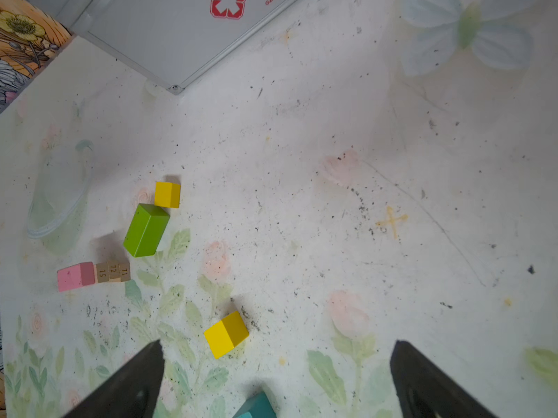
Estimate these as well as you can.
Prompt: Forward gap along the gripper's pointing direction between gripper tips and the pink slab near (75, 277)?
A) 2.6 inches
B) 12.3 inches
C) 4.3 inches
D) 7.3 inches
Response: D

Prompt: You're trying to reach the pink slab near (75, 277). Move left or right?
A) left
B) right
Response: A

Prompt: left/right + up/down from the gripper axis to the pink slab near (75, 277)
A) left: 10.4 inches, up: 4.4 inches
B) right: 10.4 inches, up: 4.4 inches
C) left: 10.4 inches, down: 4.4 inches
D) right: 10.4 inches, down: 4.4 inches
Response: C

